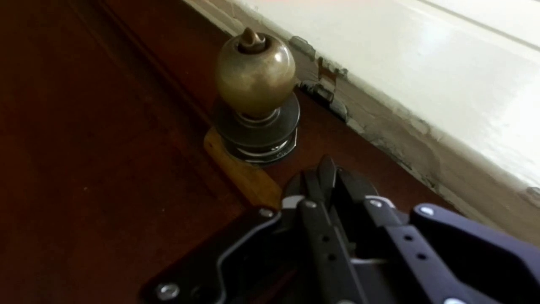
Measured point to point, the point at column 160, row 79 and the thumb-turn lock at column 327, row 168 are twenty-four centimetres apart.
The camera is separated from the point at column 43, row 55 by thirty-nine centimetres.
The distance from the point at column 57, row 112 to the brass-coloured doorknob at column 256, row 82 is twenty-five centimetres.
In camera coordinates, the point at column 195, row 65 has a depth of thirty-one centimetres.
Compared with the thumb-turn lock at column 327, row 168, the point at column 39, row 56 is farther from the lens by twenty-two centimetres.
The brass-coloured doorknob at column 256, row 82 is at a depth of twenty centimetres.
